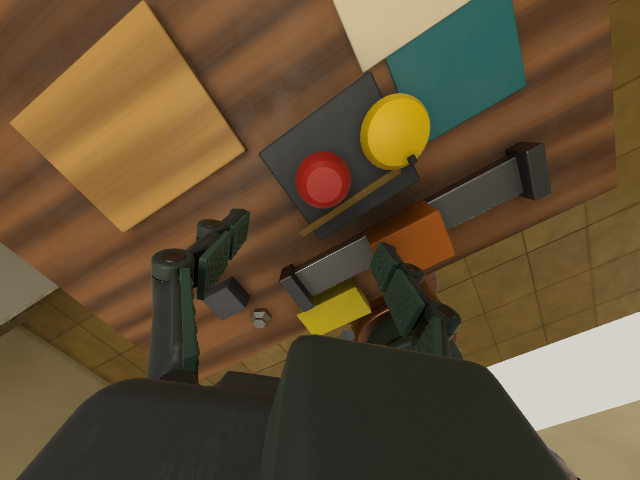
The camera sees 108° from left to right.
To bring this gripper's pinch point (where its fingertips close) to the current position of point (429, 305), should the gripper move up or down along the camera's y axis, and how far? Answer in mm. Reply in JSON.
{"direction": "down", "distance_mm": 27}

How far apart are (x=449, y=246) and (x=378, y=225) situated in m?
0.067

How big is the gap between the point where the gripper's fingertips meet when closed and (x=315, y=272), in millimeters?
99

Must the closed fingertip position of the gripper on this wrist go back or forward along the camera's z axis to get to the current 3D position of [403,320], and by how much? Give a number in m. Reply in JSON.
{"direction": "back", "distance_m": 0.041}

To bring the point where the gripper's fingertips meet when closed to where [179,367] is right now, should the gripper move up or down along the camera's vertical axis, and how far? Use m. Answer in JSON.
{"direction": "down", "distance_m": 0.030}

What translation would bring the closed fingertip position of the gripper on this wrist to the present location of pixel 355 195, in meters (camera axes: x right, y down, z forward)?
(0.034, -0.043, 0.023)

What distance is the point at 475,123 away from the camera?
21.9 centimetres

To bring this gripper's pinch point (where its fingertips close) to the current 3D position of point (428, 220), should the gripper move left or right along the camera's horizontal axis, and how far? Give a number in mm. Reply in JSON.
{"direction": "right", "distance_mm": 100}

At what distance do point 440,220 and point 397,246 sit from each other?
4.3 cm

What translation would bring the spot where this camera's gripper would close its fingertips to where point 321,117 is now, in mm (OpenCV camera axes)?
(6, -97, 1)

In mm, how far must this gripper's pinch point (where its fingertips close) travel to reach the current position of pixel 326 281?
108

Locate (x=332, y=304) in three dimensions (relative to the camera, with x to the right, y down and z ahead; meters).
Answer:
(0.015, 0.075, 0.276)

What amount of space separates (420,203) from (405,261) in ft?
0.192

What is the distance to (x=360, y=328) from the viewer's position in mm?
840

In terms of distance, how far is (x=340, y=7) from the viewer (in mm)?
180

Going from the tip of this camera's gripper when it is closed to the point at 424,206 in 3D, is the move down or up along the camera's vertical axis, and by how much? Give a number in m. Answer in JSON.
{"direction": "up", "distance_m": 0.038}

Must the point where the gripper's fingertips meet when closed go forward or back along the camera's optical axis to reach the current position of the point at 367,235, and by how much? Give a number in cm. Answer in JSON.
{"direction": "forward", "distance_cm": 6.1}

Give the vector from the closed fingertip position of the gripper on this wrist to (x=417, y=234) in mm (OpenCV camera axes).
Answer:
(93, -11, 40)

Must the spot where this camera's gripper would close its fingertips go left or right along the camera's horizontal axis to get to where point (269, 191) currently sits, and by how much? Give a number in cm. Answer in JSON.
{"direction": "left", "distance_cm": 4.7}

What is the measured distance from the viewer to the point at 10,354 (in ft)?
4.231
